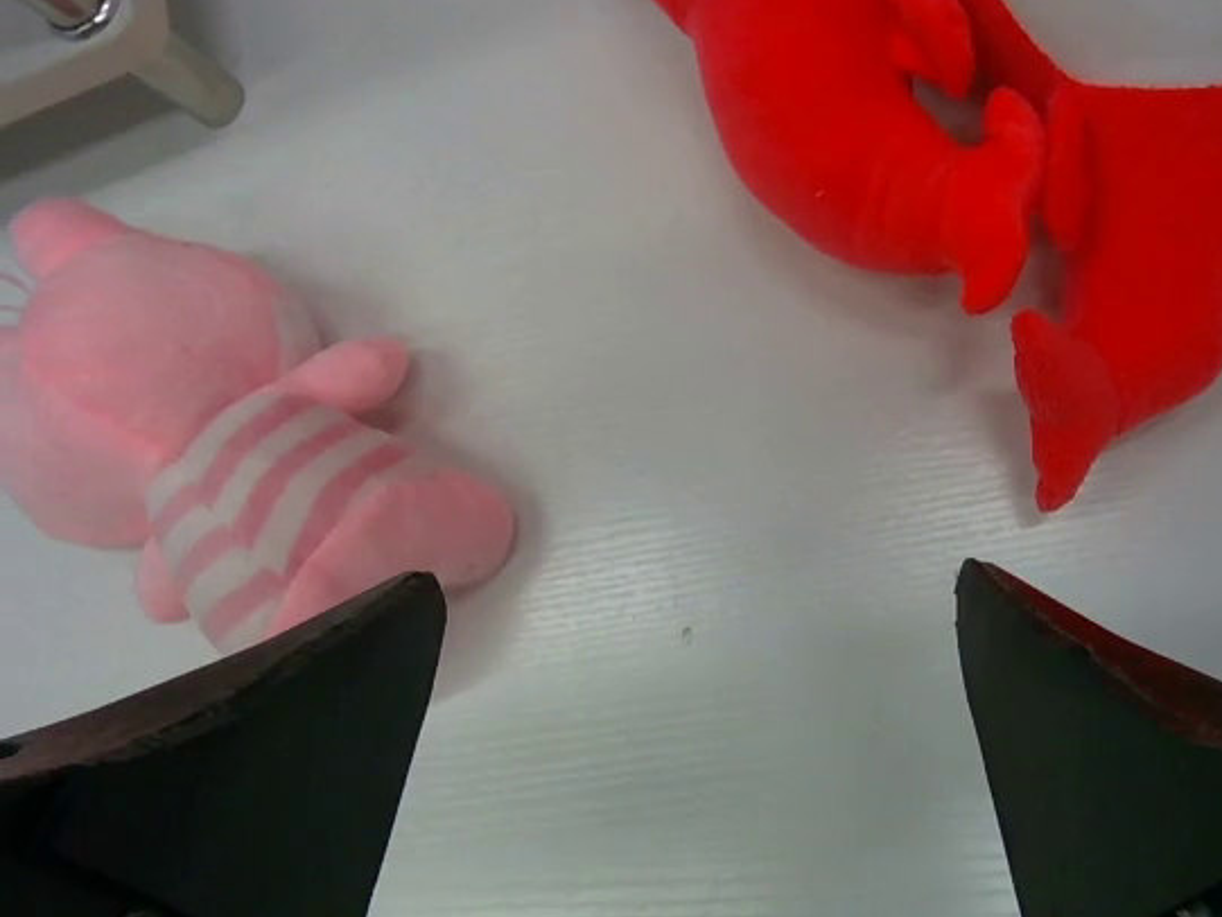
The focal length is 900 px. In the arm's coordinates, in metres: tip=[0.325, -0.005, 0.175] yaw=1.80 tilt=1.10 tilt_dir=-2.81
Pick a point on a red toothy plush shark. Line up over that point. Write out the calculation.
Red toothy plush shark: pixel (1177, 48)
Spot straight below the gripper: (810, 630)
Error right in the picture ≈ 0.110 m
Error up in the picture ≈ 0.141 m
Picture right, in the arm's axes = (cos(yaw), sin(yaw)) = (cos(1.80), sin(1.80)) = (-0.227, 0.974)
Picture up, in the arm's axes = (-sin(yaw), cos(yaw)) = (-0.974, -0.227)
Move = error right * picture right + error up * picture up = 0.110 * (-0.227, 0.974) + 0.141 * (-0.974, -0.227) = (-0.162, 0.075) m
Goal = tip + move = (0.325, -0.005) + (-0.162, 0.075) = (0.163, 0.070) m
Distance to move = sqrt((-0.162)^2 + 0.075^2) = 0.179 m
Lined up before the move (within 0.02 m)? 0.179 >= 0.02, so no
